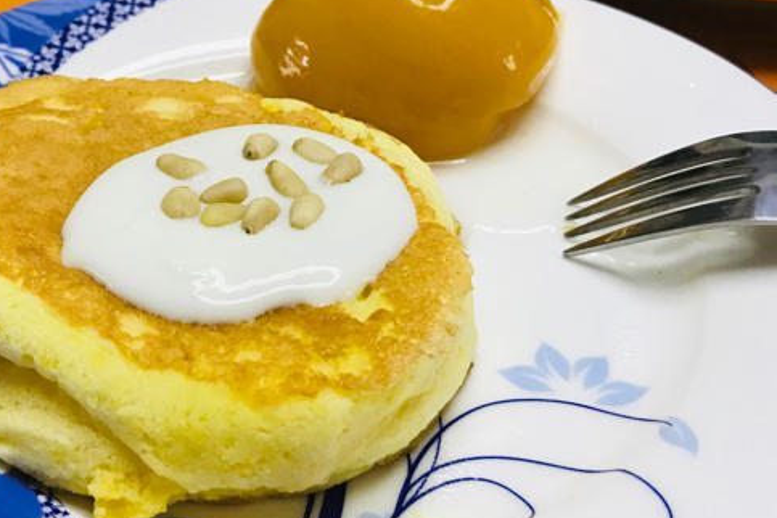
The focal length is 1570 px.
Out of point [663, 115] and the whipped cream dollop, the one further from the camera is point [663, 115].
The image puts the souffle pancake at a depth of 26.8 cm.
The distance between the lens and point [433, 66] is 36.3 cm.
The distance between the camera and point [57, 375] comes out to 27.0 cm.
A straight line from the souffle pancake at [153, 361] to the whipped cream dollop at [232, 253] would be 2.5 cm long.
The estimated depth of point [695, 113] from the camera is 34.9 cm.
